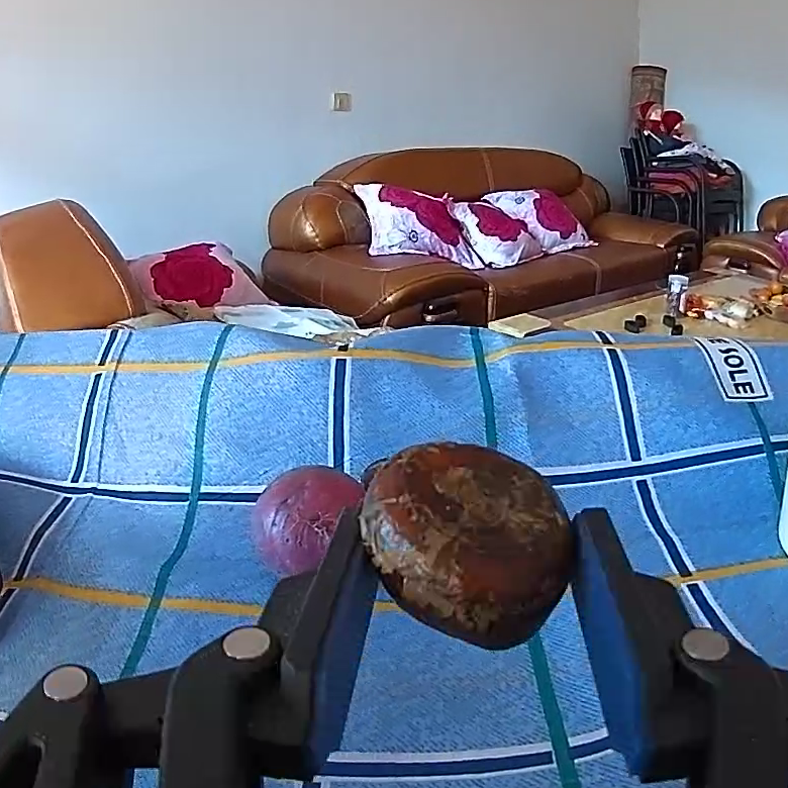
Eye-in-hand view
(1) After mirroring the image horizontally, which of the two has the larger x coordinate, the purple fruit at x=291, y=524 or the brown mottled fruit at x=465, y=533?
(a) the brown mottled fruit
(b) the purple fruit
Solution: b
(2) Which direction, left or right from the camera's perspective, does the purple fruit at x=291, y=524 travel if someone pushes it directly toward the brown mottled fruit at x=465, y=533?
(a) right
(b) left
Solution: a
